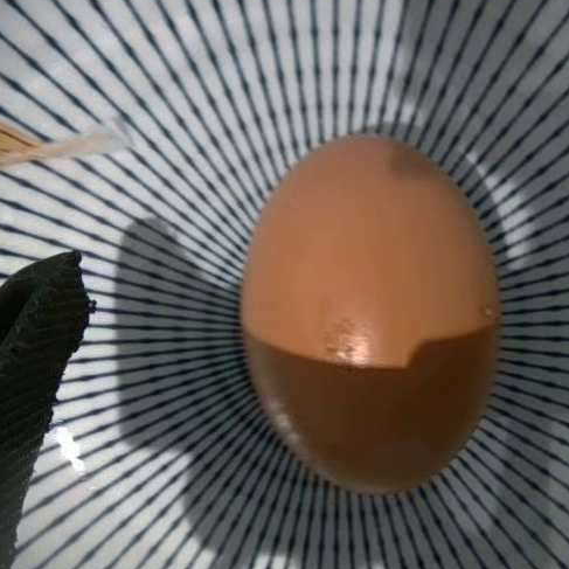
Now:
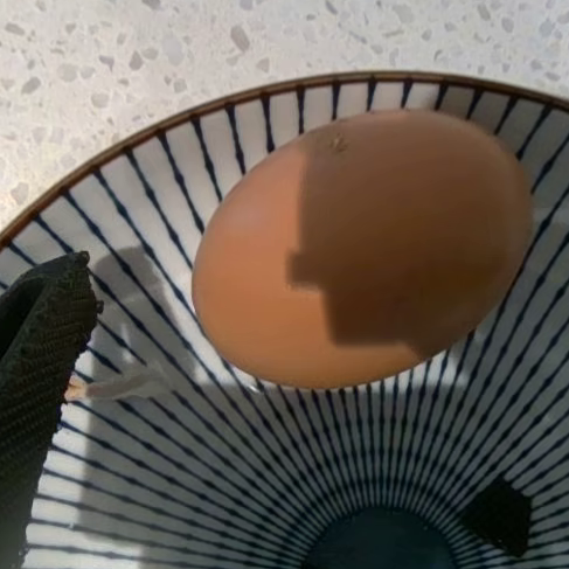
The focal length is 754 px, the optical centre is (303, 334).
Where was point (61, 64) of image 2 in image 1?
out of view
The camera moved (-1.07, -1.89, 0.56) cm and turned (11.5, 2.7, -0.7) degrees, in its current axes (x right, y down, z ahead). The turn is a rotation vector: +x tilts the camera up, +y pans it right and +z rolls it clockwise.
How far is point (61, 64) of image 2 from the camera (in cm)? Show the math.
Match in image 1: out of view, so can't triangulate
Depth ≈ 14.9 cm
